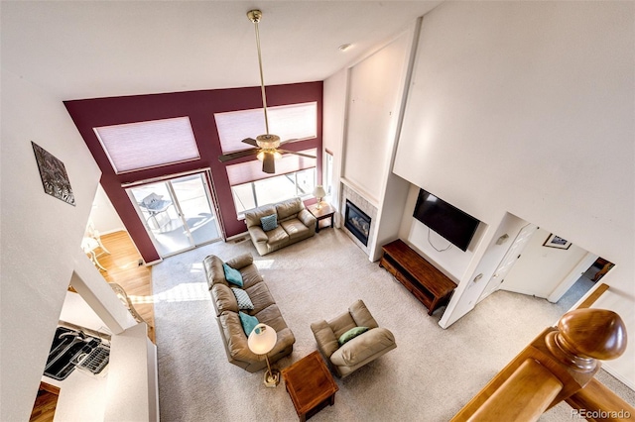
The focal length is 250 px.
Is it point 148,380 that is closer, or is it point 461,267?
point 148,380

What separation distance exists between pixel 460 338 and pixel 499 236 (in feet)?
6.77

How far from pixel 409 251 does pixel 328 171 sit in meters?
2.88

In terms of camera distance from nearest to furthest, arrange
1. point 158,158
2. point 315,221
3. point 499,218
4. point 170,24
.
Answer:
1. point 170,24
2. point 499,218
3. point 158,158
4. point 315,221

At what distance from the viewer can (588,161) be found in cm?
226

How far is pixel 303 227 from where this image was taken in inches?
244

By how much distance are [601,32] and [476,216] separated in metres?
2.01

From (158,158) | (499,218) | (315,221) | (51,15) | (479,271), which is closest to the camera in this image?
(51,15)

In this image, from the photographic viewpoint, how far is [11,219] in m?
1.80

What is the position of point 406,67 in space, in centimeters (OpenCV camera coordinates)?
(124, -201, 357)

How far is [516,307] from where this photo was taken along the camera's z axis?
4715mm

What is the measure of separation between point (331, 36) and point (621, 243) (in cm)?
367

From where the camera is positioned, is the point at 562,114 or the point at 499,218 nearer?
the point at 562,114

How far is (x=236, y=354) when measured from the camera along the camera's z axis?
3.38 metres

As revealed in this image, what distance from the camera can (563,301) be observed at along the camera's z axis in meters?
4.78

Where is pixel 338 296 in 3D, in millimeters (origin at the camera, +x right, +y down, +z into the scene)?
(417, 1679, 4980)

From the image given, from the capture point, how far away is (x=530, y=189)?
107 inches

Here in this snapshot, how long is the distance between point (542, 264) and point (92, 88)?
7539 mm

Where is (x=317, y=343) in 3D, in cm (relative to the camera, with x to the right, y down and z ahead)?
(1, 199, 383)

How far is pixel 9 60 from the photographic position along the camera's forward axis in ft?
7.44

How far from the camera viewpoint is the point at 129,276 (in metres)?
5.47

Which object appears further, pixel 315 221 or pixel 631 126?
pixel 315 221

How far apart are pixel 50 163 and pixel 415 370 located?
5.37 meters
